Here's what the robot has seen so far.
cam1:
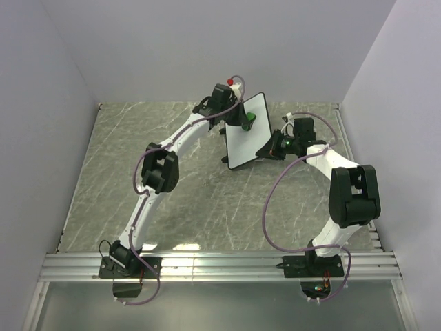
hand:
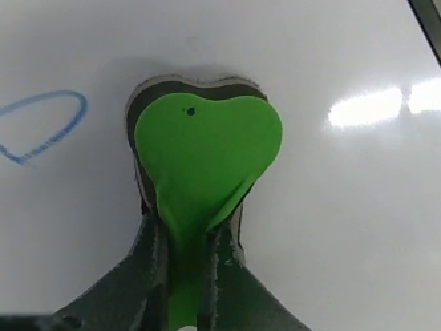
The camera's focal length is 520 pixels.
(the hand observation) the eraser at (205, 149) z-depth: 13 centimetres
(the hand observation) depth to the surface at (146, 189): 13 centimetres
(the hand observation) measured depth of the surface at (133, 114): 13 centimetres
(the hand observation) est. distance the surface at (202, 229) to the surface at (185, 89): 3 centimetres
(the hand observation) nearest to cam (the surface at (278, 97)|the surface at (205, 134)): The surface at (205, 134)
